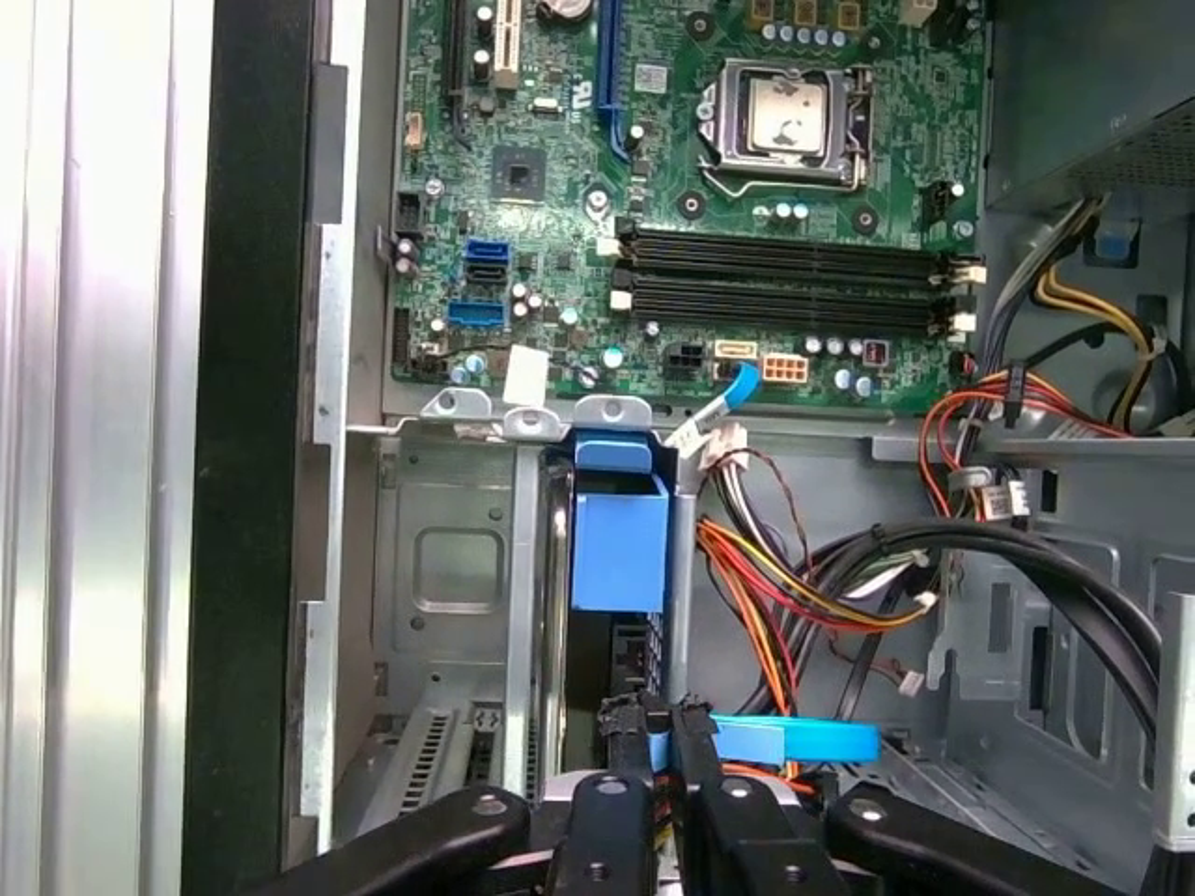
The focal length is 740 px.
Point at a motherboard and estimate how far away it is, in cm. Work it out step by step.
Pixel: (661, 195)
Edge pixels: (395, 202), (977, 207)
Span in the image = √((977 - 395)² + (207 - 202)²) = 582 px
Physical span ≈ 24.5 cm
Distance from the camera = focal length × physical span / span in the image = 740 × 24.5 / 582 = 31.2 cm
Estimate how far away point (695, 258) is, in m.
0.301
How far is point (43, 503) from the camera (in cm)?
30.5
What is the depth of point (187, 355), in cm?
30.8
